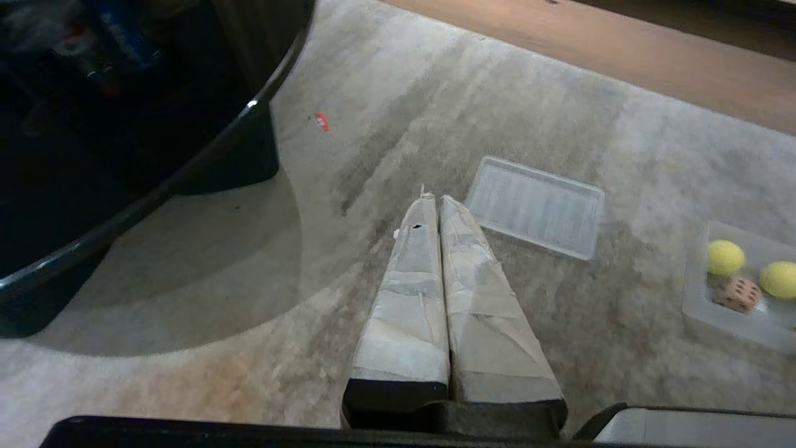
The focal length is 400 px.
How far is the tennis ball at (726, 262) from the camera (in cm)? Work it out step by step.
Real size ≈ 6.2 cm
Edge pixels: (726, 241), (726, 275)
Size in the image = 275 − 241 = 34 px
Distance from the camera = focal length × real size ÷ size in the image = 400 × 6.2 ÷ 34 = 72.9 cm
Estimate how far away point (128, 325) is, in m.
0.717
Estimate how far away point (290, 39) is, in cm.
44.6
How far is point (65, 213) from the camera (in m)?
0.329
